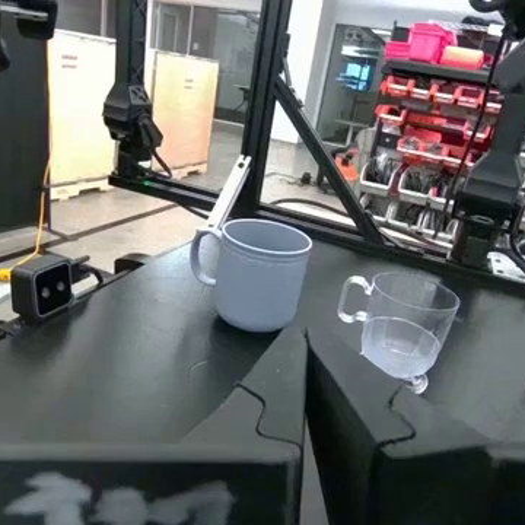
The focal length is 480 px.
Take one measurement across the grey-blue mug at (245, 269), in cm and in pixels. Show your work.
True size ≈ 10.9 cm
Endpoints: (233, 326), (257, 219)
Size in the image = √((257 − 233)² + (326 − 219)²) = 110 px
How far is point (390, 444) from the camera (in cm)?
5.7
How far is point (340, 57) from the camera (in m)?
4.376
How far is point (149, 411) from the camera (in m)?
0.339
